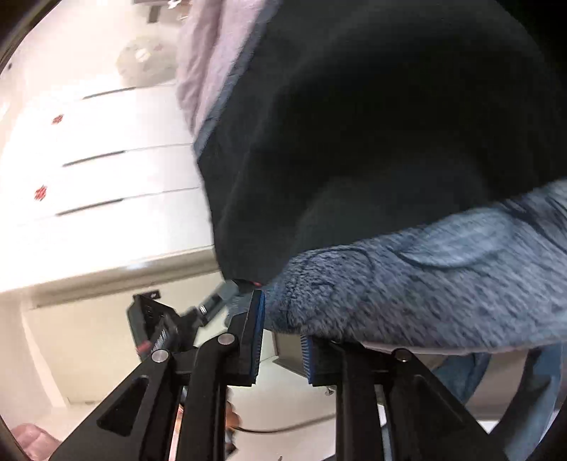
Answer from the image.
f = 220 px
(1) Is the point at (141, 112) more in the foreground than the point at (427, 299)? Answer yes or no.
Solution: no
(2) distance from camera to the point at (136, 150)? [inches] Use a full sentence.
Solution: From where the picture was taken, the point at (136, 150) is about 40.0 inches away.
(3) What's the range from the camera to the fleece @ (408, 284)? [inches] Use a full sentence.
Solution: From the viewpoint of this photo, the fleece @ (408, 284) is 2.8 inches away.
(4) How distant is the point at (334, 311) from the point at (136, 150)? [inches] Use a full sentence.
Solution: The distance separating the point at (136, 150) and the point at (334, 311) is roughly 55.0 inches.
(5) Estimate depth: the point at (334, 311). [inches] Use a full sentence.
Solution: In this image, the depth of the point at (334, 311) is roughly 3.4 inches.
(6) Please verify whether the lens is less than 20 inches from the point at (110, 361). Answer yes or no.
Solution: no
